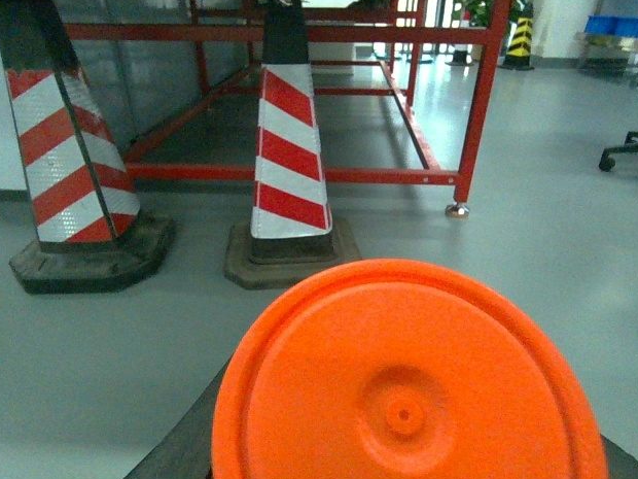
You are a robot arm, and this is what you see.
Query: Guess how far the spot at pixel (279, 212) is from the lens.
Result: About 1.041 metres from the camera.
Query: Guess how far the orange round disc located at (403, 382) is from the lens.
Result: About 0.069 metres from the camera.
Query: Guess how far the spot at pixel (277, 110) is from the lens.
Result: About 0.950 metres from the camera.
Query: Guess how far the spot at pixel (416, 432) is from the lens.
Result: About 0.068 metres from the camera.
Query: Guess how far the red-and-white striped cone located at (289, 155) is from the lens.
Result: About 0.990 metres from the camera.
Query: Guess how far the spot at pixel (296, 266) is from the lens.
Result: About 1.079 metres from the camera.
